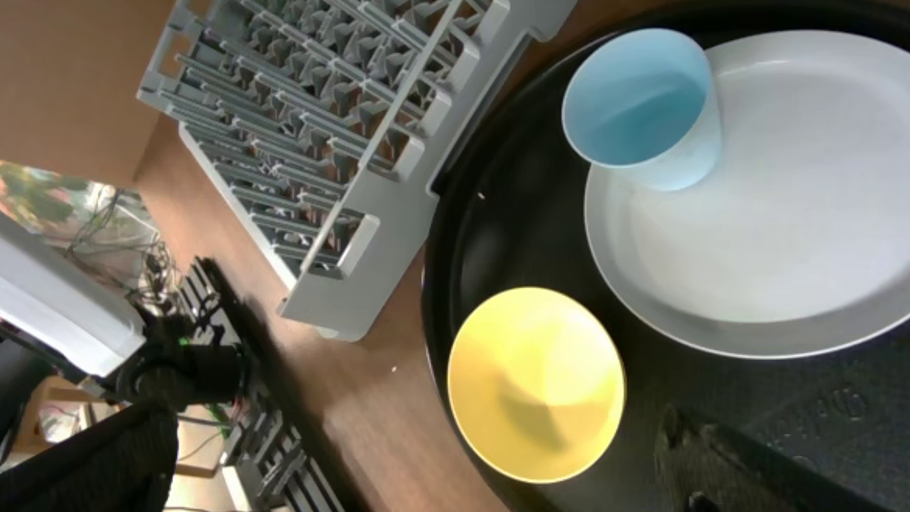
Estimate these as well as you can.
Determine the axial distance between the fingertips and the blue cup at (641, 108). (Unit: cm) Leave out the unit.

25.1

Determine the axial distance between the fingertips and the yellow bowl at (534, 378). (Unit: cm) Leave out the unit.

21.7

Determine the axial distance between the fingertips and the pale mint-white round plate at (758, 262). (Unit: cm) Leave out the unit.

18.9

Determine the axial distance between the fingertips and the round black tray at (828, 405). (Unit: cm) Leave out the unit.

13.2

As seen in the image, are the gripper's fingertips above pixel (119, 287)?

no

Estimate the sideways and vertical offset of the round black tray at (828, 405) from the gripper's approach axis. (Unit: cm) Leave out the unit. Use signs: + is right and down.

(+21.6, +11.6)

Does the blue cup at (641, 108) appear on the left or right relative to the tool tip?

right

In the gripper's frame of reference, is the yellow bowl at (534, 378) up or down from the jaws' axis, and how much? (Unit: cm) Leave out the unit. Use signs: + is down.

+17.0

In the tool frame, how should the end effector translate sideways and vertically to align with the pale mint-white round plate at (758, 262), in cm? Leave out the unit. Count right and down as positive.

(+19.9, +6.1)

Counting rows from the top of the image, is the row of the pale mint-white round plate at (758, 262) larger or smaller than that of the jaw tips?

smaller

